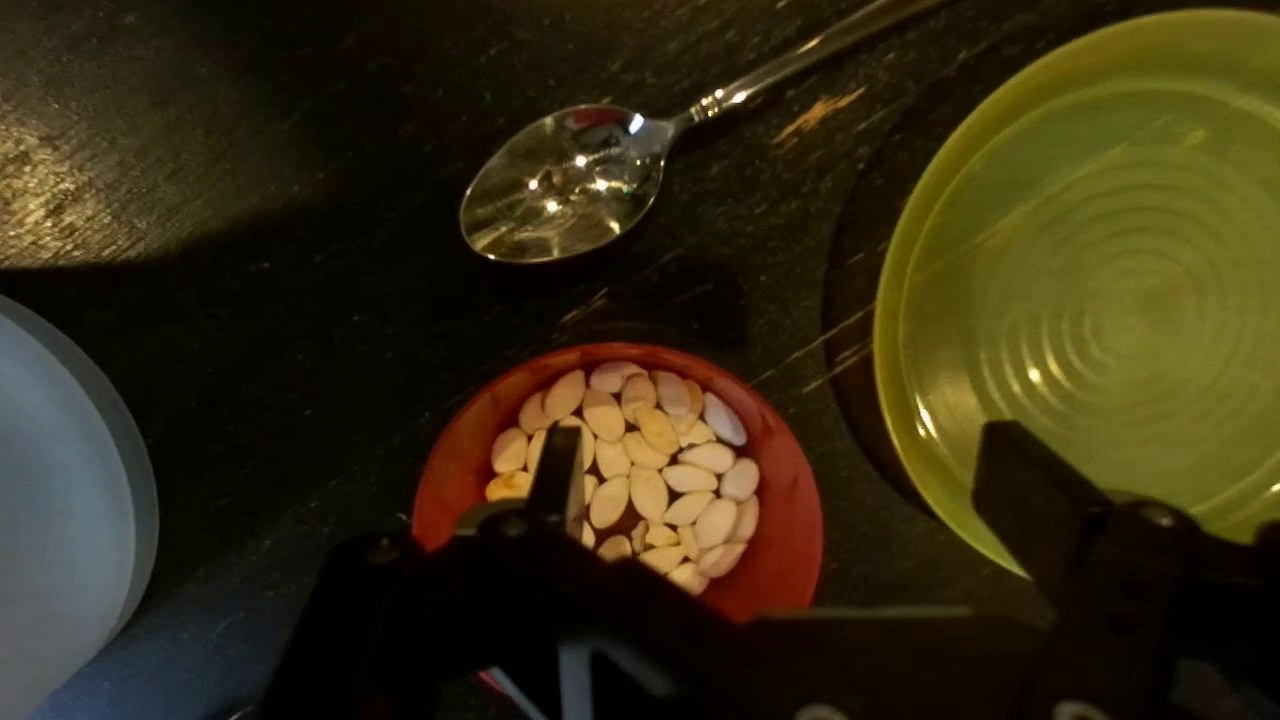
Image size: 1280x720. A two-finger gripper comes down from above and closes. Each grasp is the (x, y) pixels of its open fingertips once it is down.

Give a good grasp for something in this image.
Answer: [[550, 80], [643, 263]]

